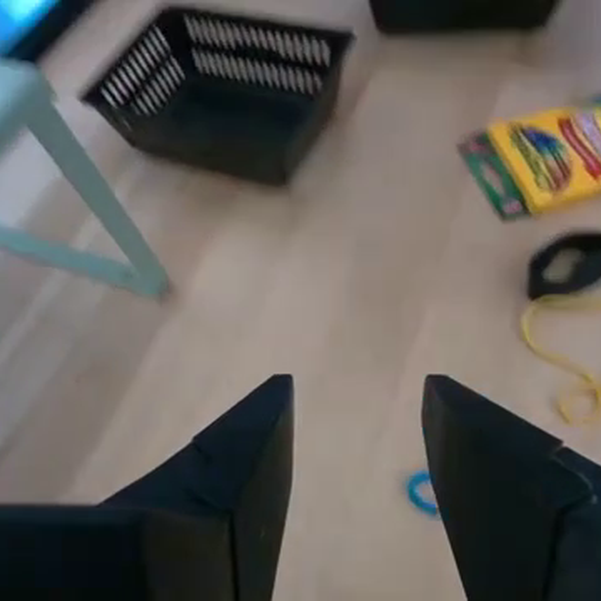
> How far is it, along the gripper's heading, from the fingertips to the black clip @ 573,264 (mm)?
187 mm
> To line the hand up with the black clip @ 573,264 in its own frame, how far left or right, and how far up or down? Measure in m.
Right by 0.134 m, down by 0.023 m
